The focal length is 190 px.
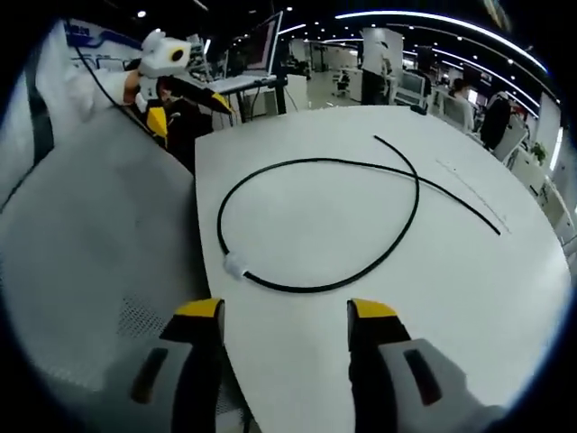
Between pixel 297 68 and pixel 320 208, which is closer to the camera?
pixel 320 208

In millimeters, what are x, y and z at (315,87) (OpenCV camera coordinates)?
(707, -3364, 4066)

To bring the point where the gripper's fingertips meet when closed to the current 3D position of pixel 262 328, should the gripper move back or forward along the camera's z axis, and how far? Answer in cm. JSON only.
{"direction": "forward", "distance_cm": 4.6}

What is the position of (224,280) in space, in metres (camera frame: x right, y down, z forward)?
(-0.078, 0.076, 0.211)

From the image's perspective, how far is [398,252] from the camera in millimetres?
221

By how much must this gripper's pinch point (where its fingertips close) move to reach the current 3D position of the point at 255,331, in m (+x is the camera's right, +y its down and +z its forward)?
(-0.038, 0.056, 0.043)

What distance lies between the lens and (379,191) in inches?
11.95

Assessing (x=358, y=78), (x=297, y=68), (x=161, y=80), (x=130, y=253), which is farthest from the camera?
(x=297, y=68)

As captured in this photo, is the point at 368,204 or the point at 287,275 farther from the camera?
the point at 368,204

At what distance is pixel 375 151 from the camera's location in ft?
1.325

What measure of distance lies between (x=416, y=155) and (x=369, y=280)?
1.269 ft

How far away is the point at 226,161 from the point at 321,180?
0.721 ft

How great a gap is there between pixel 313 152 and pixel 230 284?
319mm

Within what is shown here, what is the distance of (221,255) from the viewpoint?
23.7cm

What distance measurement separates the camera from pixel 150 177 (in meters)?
0.248

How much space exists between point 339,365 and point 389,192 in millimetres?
279

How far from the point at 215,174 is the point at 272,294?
28.3cm

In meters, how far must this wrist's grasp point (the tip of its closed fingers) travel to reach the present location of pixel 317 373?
0.091

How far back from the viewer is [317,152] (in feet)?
1.318

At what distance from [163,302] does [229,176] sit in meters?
0.266

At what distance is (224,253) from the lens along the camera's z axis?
238 millimetres

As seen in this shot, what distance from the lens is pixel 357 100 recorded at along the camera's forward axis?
3.317 metres

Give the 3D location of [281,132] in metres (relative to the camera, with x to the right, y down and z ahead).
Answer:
(-0.020, -0.239, 0.495)

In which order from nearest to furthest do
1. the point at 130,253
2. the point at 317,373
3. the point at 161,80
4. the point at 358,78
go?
the point at 317,373 → the point at 130,253 → the point at 161,80 → the point at 358,78

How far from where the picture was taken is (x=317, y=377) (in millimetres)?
132

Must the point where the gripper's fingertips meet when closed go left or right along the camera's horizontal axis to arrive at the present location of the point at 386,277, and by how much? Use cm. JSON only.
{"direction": "right", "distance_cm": 11.3}
